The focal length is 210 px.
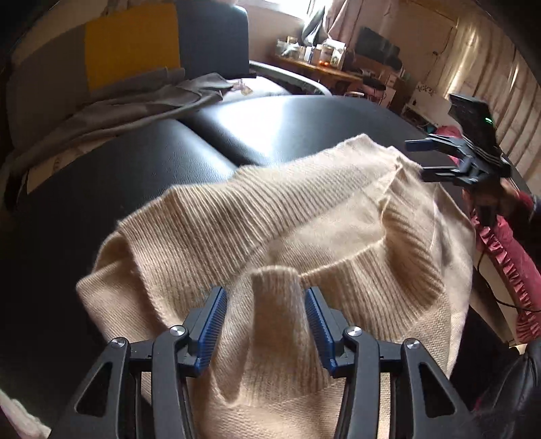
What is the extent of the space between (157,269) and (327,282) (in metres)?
0.133

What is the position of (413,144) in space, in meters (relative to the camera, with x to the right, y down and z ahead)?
(0.284, -0.176, 0.305)

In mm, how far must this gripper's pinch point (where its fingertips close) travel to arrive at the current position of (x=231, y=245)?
51

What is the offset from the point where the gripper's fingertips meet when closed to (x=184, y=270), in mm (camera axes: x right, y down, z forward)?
(-63, -7, 20)

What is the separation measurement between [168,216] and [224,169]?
0.460 feet

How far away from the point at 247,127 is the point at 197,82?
0.589 meters

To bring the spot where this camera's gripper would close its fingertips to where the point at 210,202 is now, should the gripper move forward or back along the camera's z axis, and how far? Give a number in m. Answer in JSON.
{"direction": "forward", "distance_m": 0.045}

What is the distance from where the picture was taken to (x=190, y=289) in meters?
0.143

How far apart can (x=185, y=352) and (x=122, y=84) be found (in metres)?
0.887

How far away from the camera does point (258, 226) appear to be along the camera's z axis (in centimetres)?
17.5

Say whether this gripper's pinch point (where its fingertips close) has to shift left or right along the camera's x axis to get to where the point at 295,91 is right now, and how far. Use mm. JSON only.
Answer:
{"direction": "right", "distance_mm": 138}

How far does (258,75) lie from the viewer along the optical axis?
34.95 inches

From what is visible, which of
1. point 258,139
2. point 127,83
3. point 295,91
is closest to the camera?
point 258,139

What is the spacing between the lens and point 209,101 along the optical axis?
593mm

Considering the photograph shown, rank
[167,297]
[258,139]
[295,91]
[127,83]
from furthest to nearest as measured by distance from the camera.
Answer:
1. [295,91]
2. [127,83]
3. [258,139]
4. [167,297]

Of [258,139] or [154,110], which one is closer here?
[258,139]

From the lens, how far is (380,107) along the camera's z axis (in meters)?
0.719

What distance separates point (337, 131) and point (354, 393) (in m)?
0.496

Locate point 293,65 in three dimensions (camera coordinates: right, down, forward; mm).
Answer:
(188, -1171, 1085)

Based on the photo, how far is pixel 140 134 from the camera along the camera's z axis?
31.0 centimetres

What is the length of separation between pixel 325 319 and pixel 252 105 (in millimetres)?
492

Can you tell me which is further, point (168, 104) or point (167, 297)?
point (168, 104)

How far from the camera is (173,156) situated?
0.283m

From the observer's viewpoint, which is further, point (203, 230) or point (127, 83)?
point (127, 83)

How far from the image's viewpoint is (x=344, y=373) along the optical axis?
65mm

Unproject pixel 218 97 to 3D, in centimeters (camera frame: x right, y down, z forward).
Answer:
(-16.9, -48.9, 61.7)

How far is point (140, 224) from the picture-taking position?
0.164m
